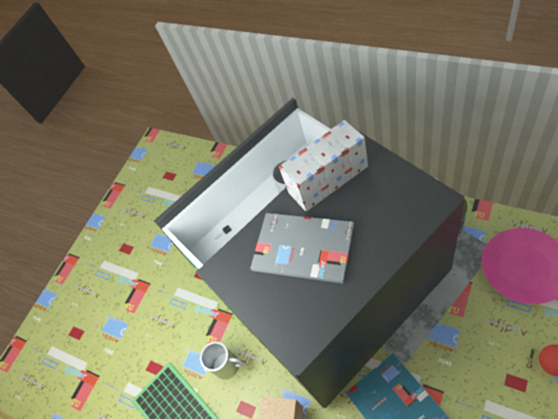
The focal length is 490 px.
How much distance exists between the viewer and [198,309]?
1349mm

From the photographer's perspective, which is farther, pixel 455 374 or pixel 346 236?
pixel 455 374

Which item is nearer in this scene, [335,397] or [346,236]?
[346,236]

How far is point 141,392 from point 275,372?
349 millimetres

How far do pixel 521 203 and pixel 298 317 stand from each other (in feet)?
3.77

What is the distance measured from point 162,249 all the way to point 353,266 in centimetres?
72.6

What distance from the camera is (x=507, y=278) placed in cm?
120.3

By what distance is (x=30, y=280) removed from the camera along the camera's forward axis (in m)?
2.36

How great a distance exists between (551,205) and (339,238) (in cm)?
105.0

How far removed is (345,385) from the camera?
3.790ft

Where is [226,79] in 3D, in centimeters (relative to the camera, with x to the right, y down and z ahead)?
(-19.0, -46.7, 177.8)

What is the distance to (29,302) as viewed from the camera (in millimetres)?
2296

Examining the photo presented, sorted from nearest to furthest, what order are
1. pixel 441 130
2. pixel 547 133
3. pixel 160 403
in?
pixel 160 403 → pixel 547 133 → pixel 441 130

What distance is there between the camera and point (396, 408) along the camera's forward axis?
1105 millimetres

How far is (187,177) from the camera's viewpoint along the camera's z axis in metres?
1.60

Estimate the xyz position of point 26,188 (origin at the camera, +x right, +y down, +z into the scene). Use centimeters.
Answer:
(-137.5, -11.6, 268.2)

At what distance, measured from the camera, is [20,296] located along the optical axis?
232.4 centimetres
